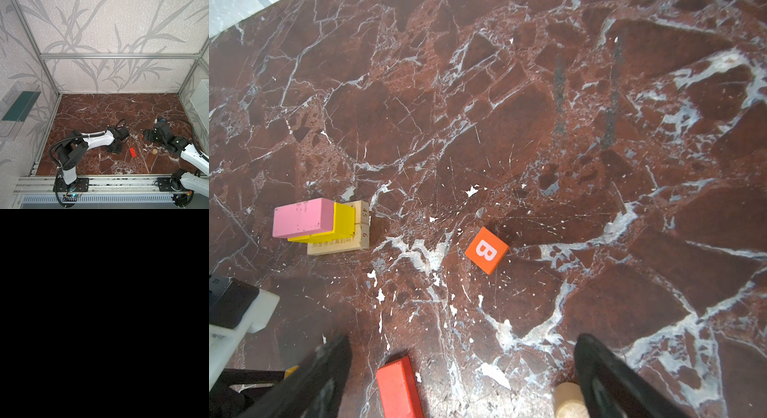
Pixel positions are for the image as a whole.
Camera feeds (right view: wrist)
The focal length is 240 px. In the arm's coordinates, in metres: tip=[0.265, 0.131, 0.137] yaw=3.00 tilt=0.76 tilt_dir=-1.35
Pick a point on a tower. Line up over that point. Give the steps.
Tower: pixel (323, 225)
Going straight down, the gripper lands at: (504, 303)
Offset right in the image ≈ -0.156 m
Offset up in the image ≈ 0.067 m
Image right, in the arm's axes = (cos(yaw), sin(yaw)) = (cos(3.00), sin(3.00)) = (-0.990, 0.141)
Image up, in the arm's axes = (-sin(yaw), cos(yaw)) = (-0.141, -0.990)
Move = offset right × image right + offset up × image up = -0.156 × (-0.990, 0.141) + 0.067 × (-0.141, -0.990) = (0.145, -0.088) m
Goal = tip + move = (0.265, 0.131) + (0.145, -0.088) = (0.410, 0.043) m
Distance to move = √(0.145² + (-0.088)²) = 0.170 m
Already lined up (within 0.02 m)? 0.170 ≥ 0.02, so no
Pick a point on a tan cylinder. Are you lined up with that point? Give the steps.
Tan cylinder: pixel (568, 399)
Going straight down, the gripper lands at: (504, 303)
Offset right in the image ≈ 0.047 m
Offset up in the image ≈ -0.057 m
Image right, in the arm's axes = (cos(yaw), sin(yaw)) = (cos(3.00), sin(3.00)) = (-0.990, 0.141)
Image up, in the arm's axes = (-sin(yaw), cos(yaw)) = (-0.141, -0.990)
Move = offset right × image right + offset up × image up = 0.047 × (-0.990, 0.141) + (-0.057) × (-0.141, -0.990) = (-0.038, 0.063) m
Goal = tip + move = (0.265, 0.131) + (-0.038, 0.063) = (0.227, 0.194) m
Distance to move = √((-0.038)² + 0.063²) = 0.074 m
Lined up (within 0.02 m)? 0.074 ≥ 0.02, so no
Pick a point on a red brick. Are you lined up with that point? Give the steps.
Red brick: pixel (399, 389)
Going straight down, the gripper lands at: (504, 303)
Offset right in the image ≈ -0.095 m
Offset up in the image ≈ -0.070 m
Image right, in the arm's axes = (cos(yaw), sin(yaw)) = (cos(3.00), sin(3.00)) = (-0.990, 0.141)
Image up, in the arm's axes = (-sin(yaw), cos(yaw)) = (-0.141, -0.990)
Move = offset right × image right + offset up × image up = -0.095 × (-0.990, 0.141) + (-0.070) × (-0.141, -0.990) = (0.104, 0.056) m
Goal = tip + move = (0.265, 0.131) + (0.104, 0.056) = (0.369, 0.187) m
Distance to move = √(0.104² + 0.056²) = 0.118 m
Lined up (within 0.02 m)? 0.118 ≥ 0.02, so no
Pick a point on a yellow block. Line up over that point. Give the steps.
Yellow block: pixel (345, 220)
Going straight down, the gripper lands at: (504, 303)
Offset right in the image ≈ -0.157 m
Offset up in the image ≈ 0.077 m
Image right, in the arm's axes = (cos(yaw), sin(yaw)) = (cos(3.00), sin(3.00)) = (-0.990, 0.141)
Image up, in the arm's axes = (-sin(yaw), cos(yaw)) = (-0.141, -0.990)
Move = offset right × image right + offset up × image up = -0.157 × (-0.990, 0.141) + 0.077 × (-0.141, -0.990) = (0.145, -0.098) m
Goal = tip + move = (0.265, 0.131) + (0.145, -0.098) = (0.410, 0.033) m
Distance to move = √(0.145² + (-0.098)²) = 0.175 m
Already lined up (within 0.02 m)? 0.175 ≥ 0.02, so no
